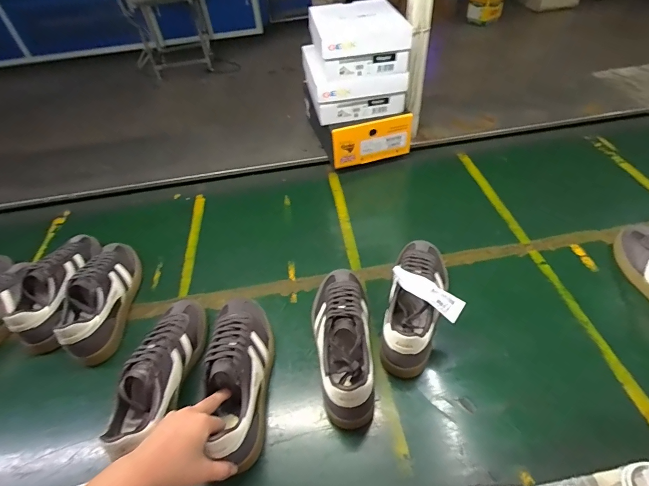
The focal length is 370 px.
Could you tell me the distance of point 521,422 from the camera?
51.3 centimetres

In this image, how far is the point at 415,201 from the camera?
1.089m

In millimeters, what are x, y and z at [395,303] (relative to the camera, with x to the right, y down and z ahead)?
(113, 96, 582)

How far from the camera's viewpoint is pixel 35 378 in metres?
0.625

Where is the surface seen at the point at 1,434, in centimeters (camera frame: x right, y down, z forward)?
(-51.6, 30.6, 58.7)

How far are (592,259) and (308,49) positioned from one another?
79.4cm

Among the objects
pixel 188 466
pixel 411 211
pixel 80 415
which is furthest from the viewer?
pixel 411 211

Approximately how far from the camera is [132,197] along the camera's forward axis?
970mm

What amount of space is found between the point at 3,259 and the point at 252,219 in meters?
0.535

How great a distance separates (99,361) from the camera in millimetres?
631

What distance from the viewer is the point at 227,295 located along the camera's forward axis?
71.5 centimetres

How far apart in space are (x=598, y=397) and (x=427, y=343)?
243 mm

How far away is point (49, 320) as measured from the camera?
63.7 centimetres

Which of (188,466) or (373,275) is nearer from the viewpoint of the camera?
(188,466)

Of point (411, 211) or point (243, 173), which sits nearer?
point (243, 173)

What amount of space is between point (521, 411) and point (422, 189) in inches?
26.57

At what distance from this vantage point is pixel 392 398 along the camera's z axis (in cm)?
55.4

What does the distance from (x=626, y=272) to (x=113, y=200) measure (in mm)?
1157

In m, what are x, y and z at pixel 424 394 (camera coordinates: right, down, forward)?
(0.152, 0.229, 0.557)

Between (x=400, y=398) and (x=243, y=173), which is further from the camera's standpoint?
(x=243, y=173)

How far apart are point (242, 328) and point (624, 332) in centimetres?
66.8

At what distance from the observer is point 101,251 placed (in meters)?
0.754

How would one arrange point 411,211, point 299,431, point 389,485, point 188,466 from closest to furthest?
1. point 188,466
2. point 389,485
3. point 299,431
4. point 411,211
